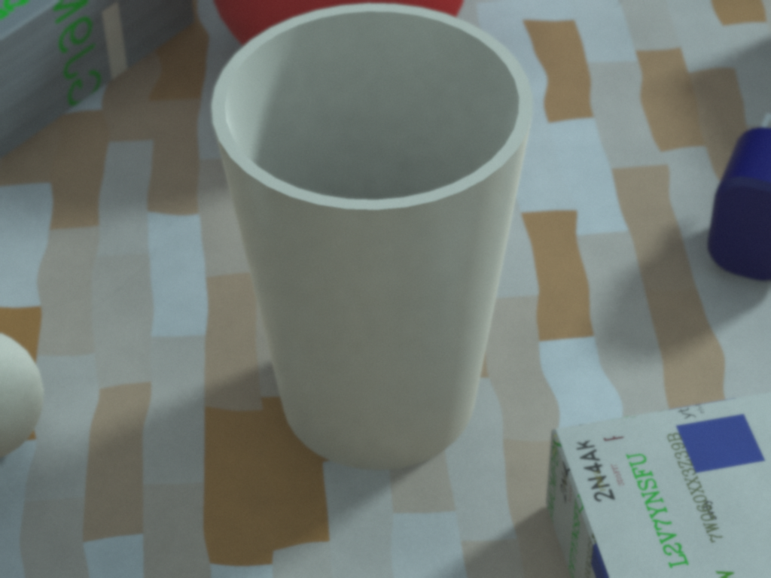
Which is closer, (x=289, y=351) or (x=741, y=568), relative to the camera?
(x=741, y=568)

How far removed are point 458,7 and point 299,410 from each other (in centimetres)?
15.1

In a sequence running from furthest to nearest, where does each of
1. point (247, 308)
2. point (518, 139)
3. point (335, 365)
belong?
point (247, 308)
point (335, 365)
point (518, 139)

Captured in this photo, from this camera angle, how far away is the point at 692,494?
0.421 m

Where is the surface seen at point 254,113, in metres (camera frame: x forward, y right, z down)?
(0.432, -0.030, -0.041)

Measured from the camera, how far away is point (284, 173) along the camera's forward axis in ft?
1.479

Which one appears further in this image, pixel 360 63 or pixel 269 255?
pixel 360 63

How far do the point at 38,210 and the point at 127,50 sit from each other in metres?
0.067

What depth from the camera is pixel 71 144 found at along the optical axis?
0.552m

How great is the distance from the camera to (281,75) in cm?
43.6

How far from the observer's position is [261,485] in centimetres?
46.1

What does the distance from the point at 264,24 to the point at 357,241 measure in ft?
0.508

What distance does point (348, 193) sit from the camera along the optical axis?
466 millimetres

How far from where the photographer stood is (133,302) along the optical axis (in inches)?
19.93

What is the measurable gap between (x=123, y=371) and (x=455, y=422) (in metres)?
0.090

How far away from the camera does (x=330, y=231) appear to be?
39.4cm

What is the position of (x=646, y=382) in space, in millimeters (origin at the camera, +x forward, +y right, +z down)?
(483, 68, 24)

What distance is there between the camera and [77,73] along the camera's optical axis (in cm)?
55.8

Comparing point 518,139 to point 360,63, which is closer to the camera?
point 518,139

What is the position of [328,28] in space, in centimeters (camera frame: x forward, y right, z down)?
(43.5, -1.3, -6.1)

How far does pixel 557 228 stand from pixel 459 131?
0.087 meters

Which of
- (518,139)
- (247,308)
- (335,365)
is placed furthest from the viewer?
(247,308)

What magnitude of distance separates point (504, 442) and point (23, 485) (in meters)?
0.120
